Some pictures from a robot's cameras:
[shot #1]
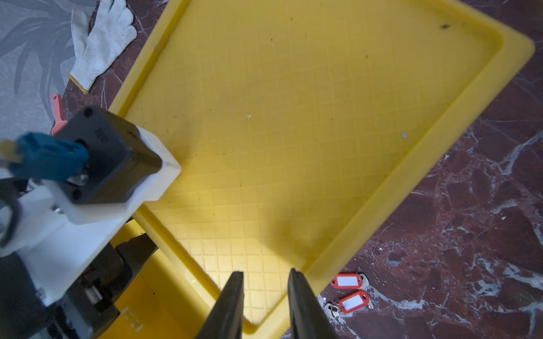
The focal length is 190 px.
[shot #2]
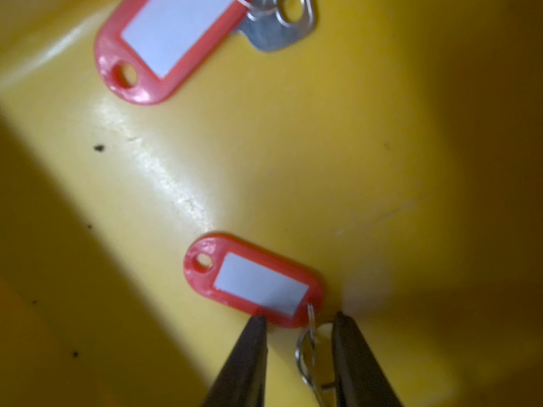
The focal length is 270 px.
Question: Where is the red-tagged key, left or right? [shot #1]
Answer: right

